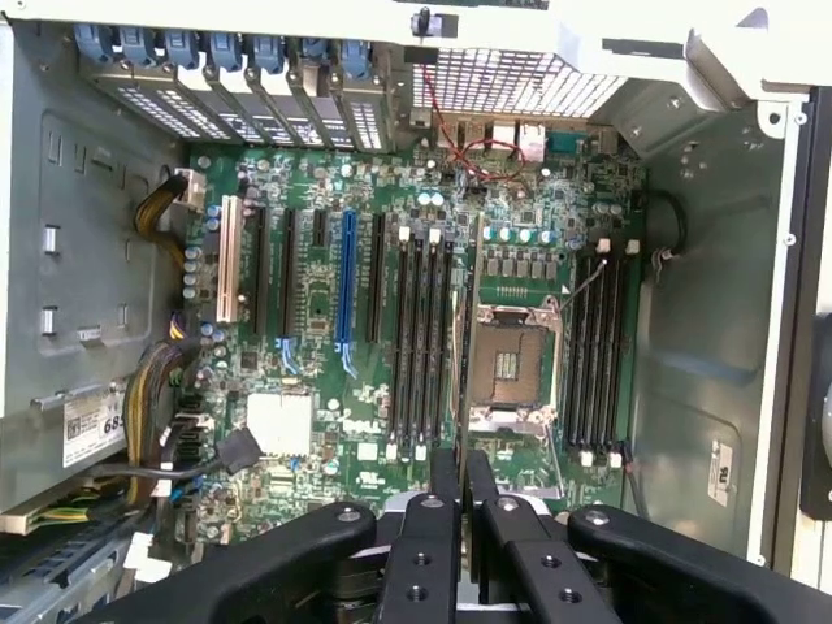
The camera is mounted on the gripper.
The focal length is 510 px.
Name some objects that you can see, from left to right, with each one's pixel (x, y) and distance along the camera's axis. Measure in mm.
blue plastic clip: [92, 40], 230 mm
blue plastic clip: [138, 44], 230 mm
yellow black cable bundle: [148, 213], 287 mm
blue plastic clip: [182, 47], 231 mm
blue plastic clip: [225, 48], 232 mm
black RAM slot: [263, 256], 349 mm
blue plastic clip: [269, 53], 233 mm
black RAM slot: [286, 300], 353 mm
black RAM slot: [320, 217], 349 mm
blue expansion slot: [349, 252], 353 mm
green motherboard: [363, 316], 359 mm
black RAM slot: [377, 255], 353 mm
black RAM slot: [395, 420], 359 mm
black RAM slot: [414, 390], 359 mm
black RAM slot: [437, 404], 359 mm
metal CPU socket: [507, 365], 361 mm
black RAM slot: [579, 320], 358 mm
black RAM slot: [607, 277], 357 mm
black RAM slot: [620, 273], 358 mm

